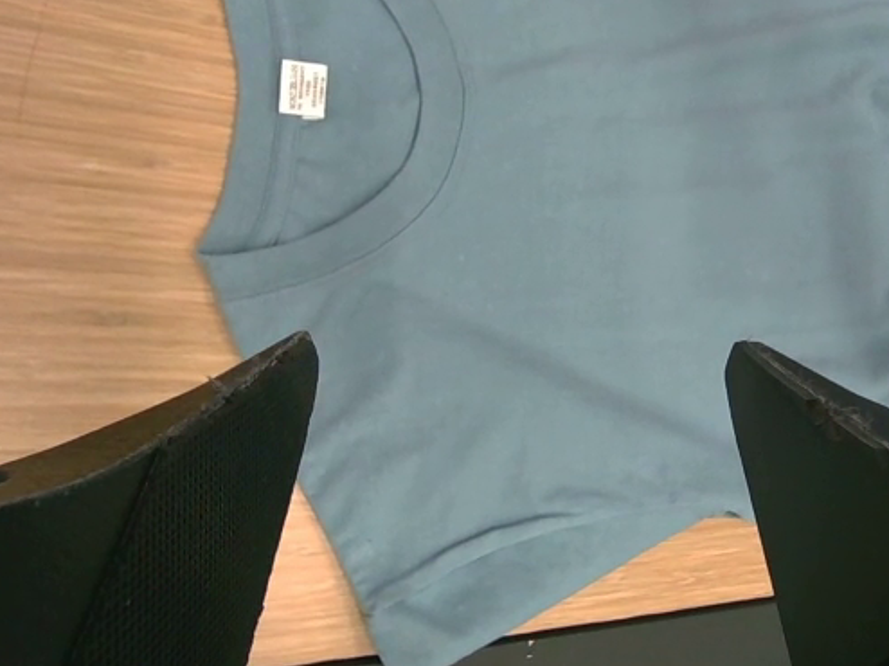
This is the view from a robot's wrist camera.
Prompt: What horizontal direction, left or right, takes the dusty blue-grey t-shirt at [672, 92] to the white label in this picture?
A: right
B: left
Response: B

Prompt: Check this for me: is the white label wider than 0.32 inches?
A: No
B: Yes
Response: B

